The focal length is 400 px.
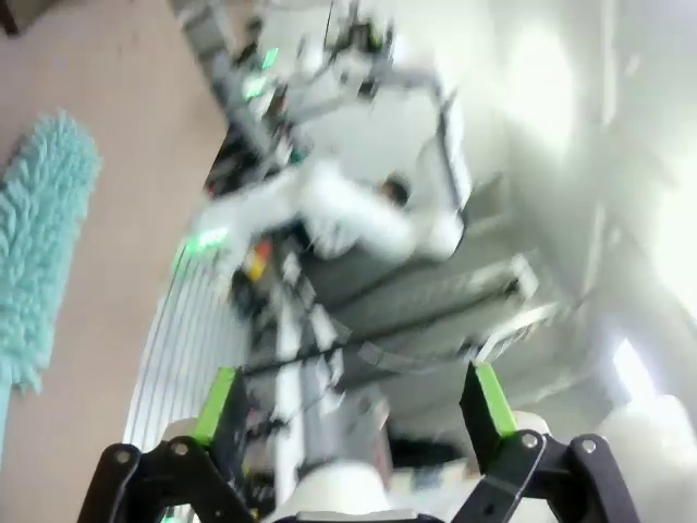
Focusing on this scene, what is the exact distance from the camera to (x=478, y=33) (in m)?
2.968

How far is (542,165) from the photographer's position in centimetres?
303.3

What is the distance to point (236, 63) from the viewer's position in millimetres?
1760

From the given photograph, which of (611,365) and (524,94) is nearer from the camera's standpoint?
(611,365)

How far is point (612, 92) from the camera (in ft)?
5.844

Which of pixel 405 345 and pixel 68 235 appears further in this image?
pixel 405 345

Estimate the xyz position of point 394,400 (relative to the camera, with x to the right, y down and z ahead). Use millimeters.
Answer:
(345, 1004, 2873)

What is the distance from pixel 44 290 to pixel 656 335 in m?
2.840

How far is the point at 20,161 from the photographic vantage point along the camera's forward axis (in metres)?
0.279

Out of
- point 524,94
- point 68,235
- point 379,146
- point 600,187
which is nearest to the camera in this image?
point 68,235

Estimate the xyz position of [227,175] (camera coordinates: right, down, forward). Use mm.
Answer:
(-671, -504, 2068)

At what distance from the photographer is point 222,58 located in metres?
1.648

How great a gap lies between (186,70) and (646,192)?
230.1 centimetres

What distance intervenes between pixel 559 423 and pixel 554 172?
6.707ft

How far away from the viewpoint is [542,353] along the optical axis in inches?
124.71

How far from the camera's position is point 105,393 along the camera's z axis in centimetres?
37.2

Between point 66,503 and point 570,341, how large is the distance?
3.689 meters
